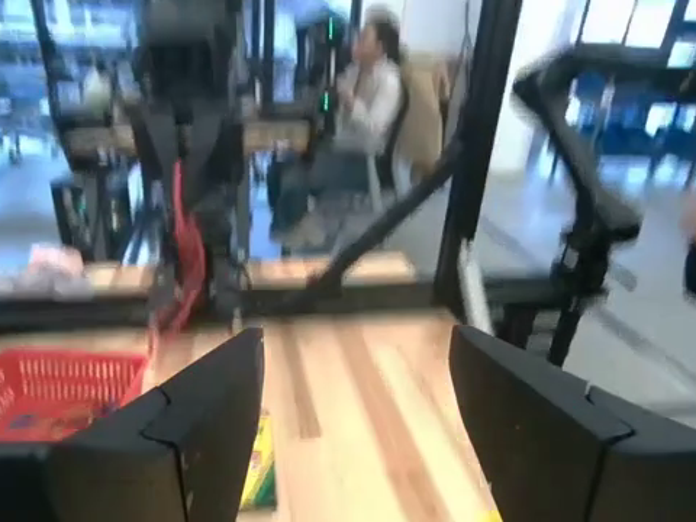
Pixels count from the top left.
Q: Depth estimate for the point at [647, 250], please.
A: 3.37 m or so.
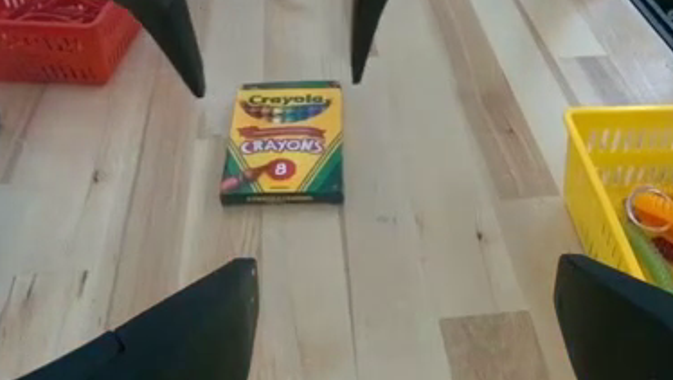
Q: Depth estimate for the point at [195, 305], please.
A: 0.08 m or so.
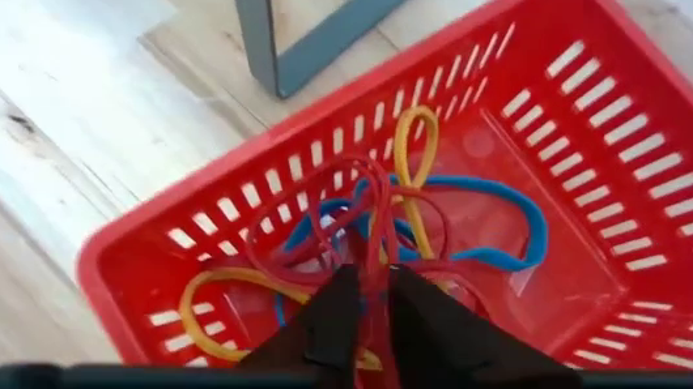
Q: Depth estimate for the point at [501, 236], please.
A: 0.16 m or so.
